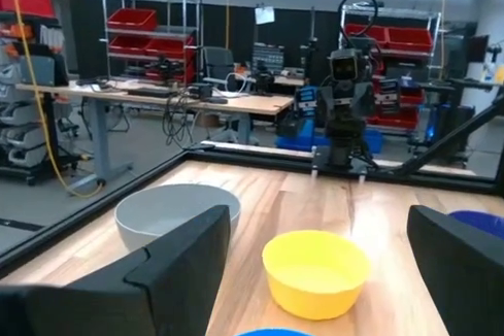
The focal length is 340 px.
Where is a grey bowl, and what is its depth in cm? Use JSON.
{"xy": [159, 208], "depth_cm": 48.2}
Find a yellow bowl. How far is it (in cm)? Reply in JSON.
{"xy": [316, 266], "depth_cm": 41.9}
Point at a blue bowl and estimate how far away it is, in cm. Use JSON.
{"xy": [489, 223], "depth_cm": 49.8}
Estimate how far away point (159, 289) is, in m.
0.062
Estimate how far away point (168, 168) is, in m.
0.726
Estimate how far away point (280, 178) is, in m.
0.731
